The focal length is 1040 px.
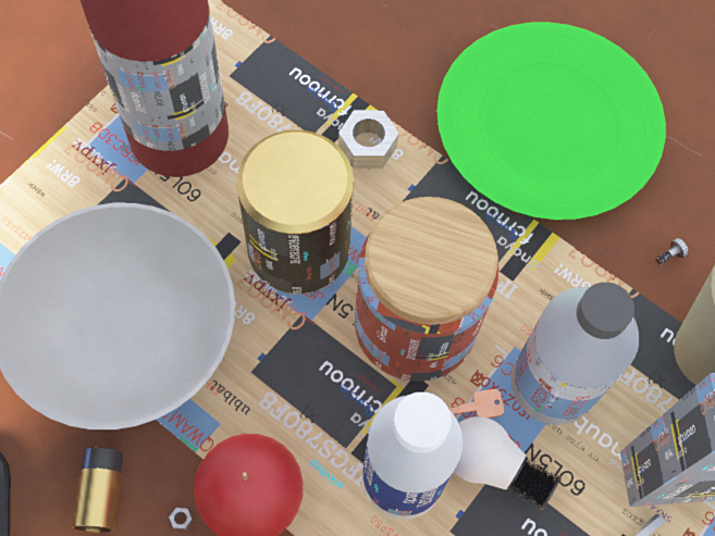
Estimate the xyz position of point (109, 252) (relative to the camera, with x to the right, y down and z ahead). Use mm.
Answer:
(-175, -11, 730)

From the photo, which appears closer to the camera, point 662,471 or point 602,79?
point 662,471

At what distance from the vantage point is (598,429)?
2.322 ft

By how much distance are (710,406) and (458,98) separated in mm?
341

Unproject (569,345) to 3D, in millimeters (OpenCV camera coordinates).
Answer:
(124, 45, 606)

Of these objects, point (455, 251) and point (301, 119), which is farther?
point (301, 119)

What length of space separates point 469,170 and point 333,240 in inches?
5.75

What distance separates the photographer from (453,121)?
2.576ft

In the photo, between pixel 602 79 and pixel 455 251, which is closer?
pixel 455 251

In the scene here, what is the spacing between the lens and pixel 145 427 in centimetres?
70.0

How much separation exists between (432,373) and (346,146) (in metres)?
0.19

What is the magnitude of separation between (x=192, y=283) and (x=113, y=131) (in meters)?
0.15

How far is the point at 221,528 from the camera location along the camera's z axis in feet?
2.07

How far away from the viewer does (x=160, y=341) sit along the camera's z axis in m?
0.72

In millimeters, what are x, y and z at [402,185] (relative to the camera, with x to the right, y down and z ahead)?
(33, -62, 777)

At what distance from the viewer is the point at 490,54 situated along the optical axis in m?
0.81

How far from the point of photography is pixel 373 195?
773 millimetres

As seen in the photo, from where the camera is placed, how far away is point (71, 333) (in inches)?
28.29

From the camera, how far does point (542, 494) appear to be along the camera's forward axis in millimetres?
658

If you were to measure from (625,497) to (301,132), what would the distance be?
32.2 cm
